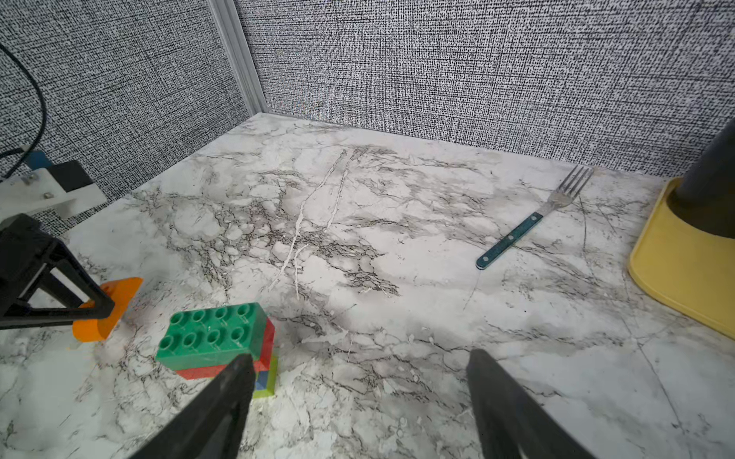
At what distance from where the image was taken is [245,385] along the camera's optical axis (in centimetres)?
8.9

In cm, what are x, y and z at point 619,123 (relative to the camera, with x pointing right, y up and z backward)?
(35.8, 14.0, -37.9)

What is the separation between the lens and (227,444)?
8.1 centimetres

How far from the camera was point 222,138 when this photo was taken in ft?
2.021

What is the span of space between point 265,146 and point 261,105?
0.709 feet

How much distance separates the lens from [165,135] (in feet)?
1.855

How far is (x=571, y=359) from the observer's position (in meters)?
0.239

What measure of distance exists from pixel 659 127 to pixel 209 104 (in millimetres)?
847

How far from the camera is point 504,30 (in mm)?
384

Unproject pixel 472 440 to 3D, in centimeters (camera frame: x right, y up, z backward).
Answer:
(8.0, -15.1, -20.8)

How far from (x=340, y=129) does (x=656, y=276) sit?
1.773 feet

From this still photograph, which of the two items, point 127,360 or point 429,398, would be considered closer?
point 429,398

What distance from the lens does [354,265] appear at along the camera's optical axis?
329mm

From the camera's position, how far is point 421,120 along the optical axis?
520mm

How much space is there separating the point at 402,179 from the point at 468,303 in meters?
0.224

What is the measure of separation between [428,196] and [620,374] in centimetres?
26.6

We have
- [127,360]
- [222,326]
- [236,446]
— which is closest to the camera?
[236,446]

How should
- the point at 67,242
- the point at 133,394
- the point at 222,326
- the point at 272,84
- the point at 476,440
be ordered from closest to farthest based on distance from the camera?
1. the point at 222,326
2. the point at 476,440
3. the point at 133,394
4. the point at 67,242
5. the point at 272,84

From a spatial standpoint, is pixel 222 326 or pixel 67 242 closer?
pixel 222 326

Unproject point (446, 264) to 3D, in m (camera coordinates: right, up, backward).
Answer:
(0.094, -0.039, -0.318)

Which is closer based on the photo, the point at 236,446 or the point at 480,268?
the point at 236,446

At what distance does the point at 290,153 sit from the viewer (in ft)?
1.752

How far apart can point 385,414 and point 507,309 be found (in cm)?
15.4
